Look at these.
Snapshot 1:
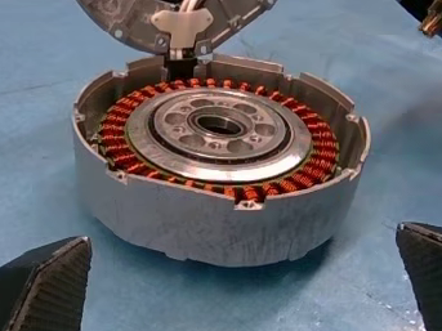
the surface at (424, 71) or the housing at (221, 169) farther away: The surface at (424, 71).
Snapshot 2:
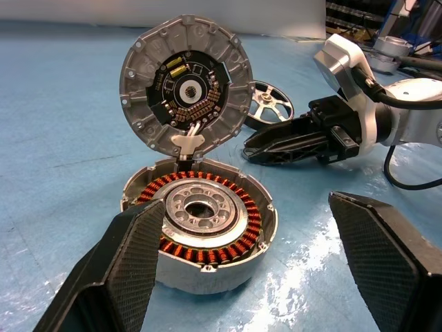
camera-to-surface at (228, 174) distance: 7.3 in.
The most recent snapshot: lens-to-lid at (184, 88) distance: 6.7 in.
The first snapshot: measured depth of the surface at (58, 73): 9.0 in.
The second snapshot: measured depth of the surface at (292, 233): 7.6 in.
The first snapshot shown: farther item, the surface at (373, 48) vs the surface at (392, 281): The surface at (373, 48).
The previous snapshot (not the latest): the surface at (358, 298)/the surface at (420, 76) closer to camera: The surface at (358, 298).
